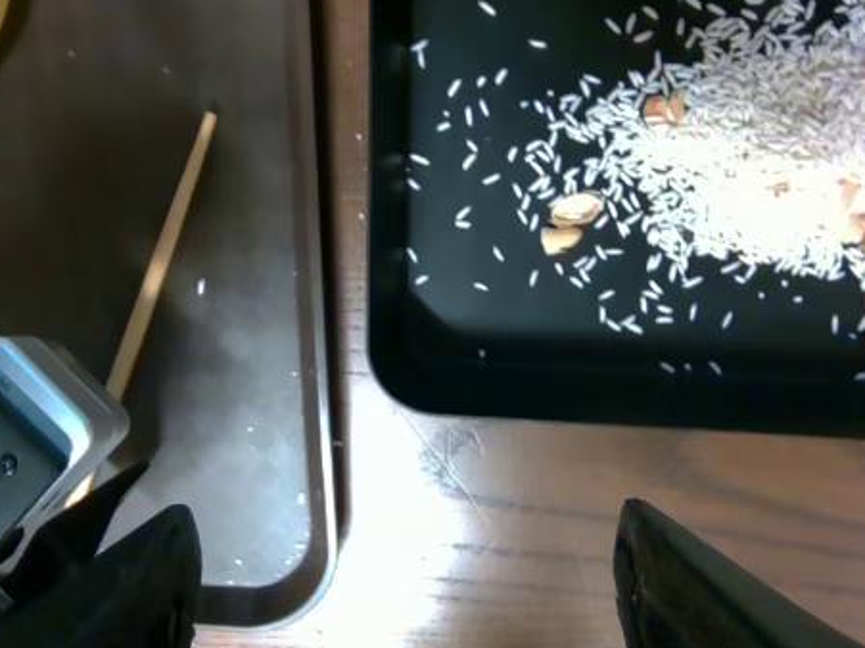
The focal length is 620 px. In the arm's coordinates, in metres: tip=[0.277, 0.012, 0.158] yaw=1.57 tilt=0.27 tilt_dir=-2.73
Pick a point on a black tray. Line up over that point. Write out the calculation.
Black tray: at (505, 351)
Going straight down, the gripper lands at: (442, 340)
Error right in the image ~ 0.026 m
Error up in the image ~ -0.004 m
Image right, in the arm's axes = (cos(yaw), sin(yaw)) = (cos(1.57), sin(1.57)) = (0.001, 1.000)
Image up, in the arm's axes = (-sin(yaw), cos(yaw)) = (-1.000, 0.001)
Move = error right * image right + error up * image up = 0.026 * (0.001, 1.000) + (-0.004) * (-1.000, 0.001) = (0.004, 0.026) m
New position = tip + move = (0.277, 0.012) + (0.004, 0.026) = (0.281, 0.038) m
Distance to move = sqrt(0.004**2 + 0.026**2) = 0.026 m
Lined up to begin with (within 0.02 m)? 0.026 >= 0.02, so no
